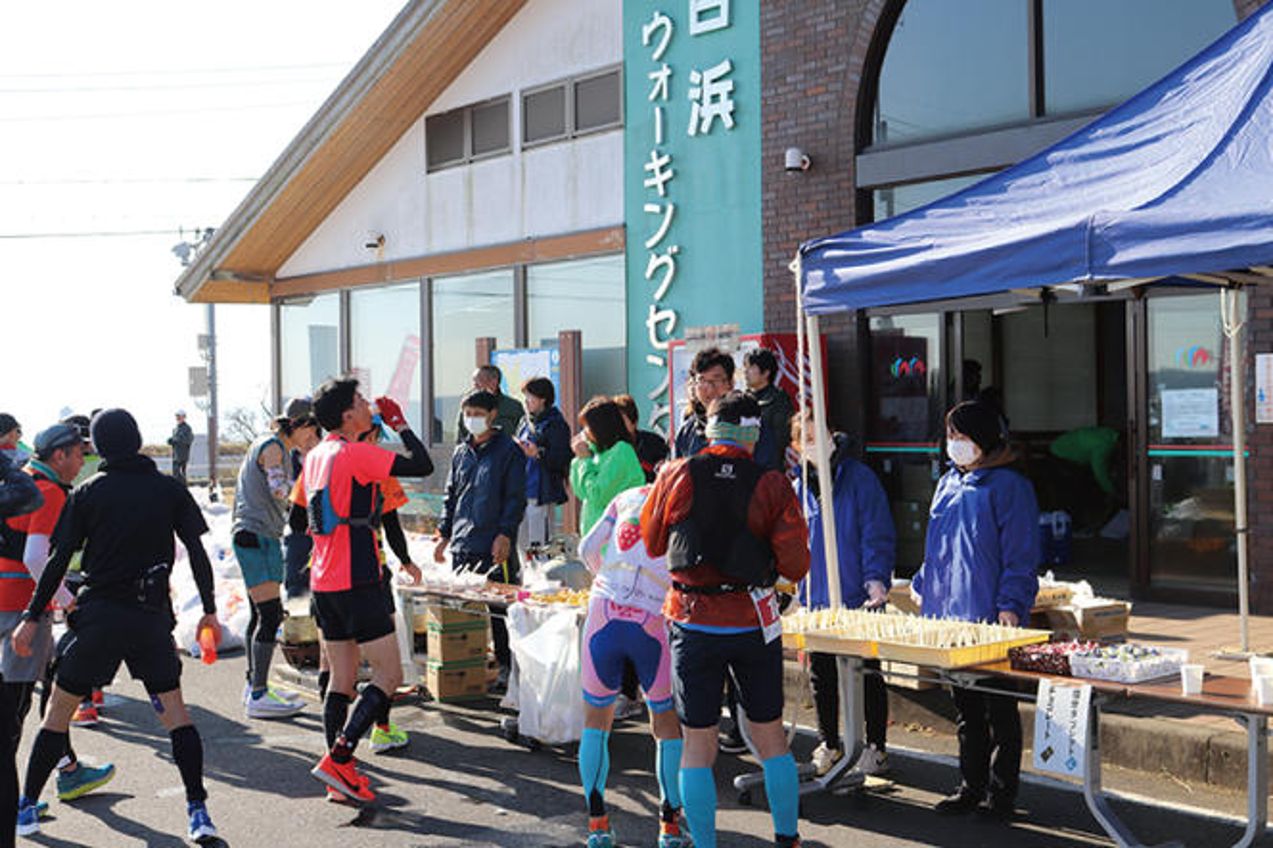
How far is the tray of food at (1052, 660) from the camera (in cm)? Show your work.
Endpoints: (1010, 650), (1091, 650)
Real size ≈ 35.4 cm
Apparent size = 1091 - 1010 = 81 px
Focal length ≈ 1290 px
Depth = focal length × real size / apparent size = 1290 × 35.4 / 81 = 563.8 cm
